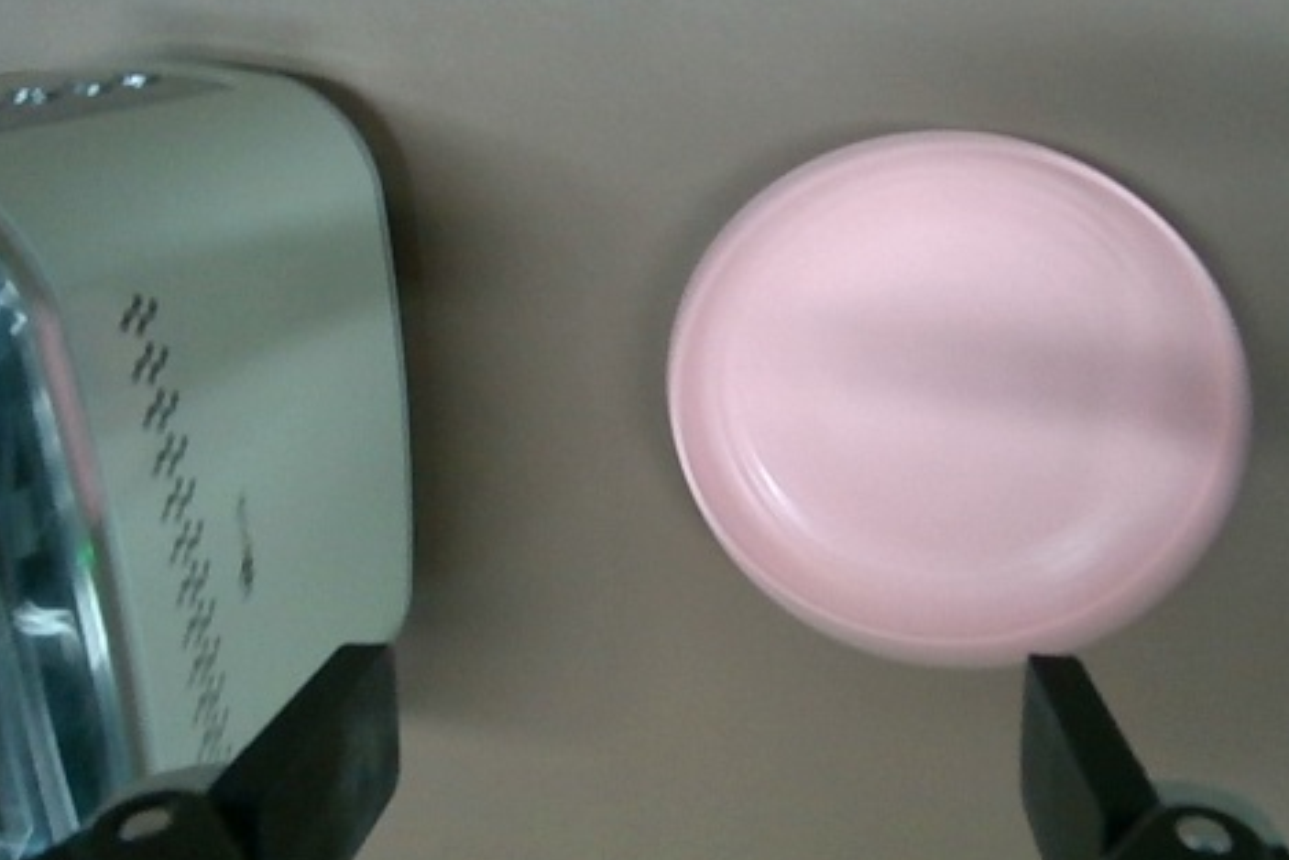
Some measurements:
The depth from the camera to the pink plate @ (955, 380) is 39.5 cm.
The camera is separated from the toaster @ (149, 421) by 27.5 cm.
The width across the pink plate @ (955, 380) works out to 20.9 cm.
